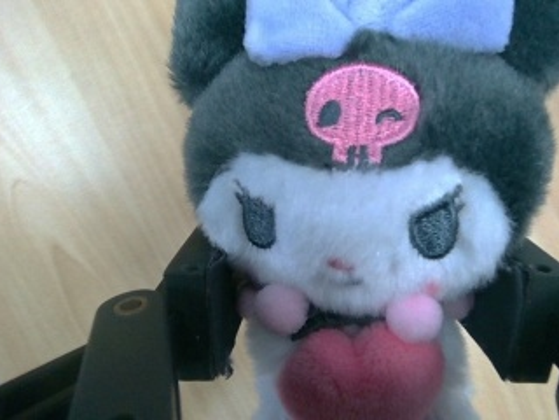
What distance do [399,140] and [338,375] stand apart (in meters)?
0.044

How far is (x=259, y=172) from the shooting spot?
7.2cm

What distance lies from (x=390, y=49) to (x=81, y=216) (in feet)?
0.712

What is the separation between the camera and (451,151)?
0.064 meters

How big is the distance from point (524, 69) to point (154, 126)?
0.648ft

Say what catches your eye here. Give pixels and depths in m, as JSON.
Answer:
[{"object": "plush toy", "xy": [355, 210], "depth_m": 0.068}]

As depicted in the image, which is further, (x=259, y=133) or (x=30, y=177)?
(x=30, y=177)

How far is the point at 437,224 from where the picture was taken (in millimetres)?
67

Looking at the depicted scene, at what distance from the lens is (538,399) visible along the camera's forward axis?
22.3 cm

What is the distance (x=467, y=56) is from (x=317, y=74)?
0.086ft

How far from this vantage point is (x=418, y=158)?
65 millimetres

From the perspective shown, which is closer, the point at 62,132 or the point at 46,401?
the point at 46,401

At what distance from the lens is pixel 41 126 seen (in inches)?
8.94

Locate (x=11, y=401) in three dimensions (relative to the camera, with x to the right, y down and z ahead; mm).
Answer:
(-43, 31, 64)

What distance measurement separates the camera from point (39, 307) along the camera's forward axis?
0.782 ft

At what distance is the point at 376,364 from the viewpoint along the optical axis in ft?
0.226

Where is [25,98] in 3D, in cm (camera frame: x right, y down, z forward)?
(-14.2, -6.3, 22.6)
